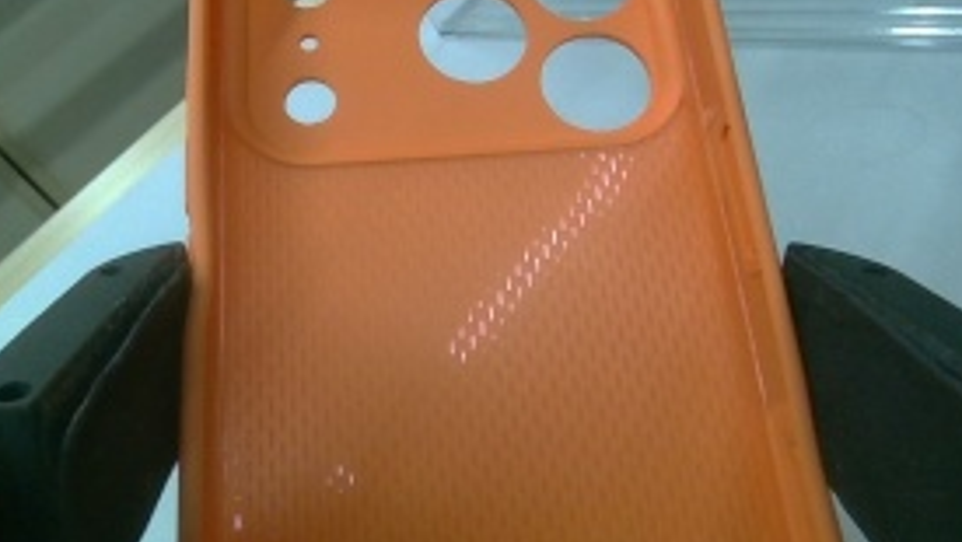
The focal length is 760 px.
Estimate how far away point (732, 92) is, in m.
0.093
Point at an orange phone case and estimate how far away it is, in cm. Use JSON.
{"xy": [491, 347], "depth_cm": 8.8}
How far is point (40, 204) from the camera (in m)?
1.421
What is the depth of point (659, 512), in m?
0.082
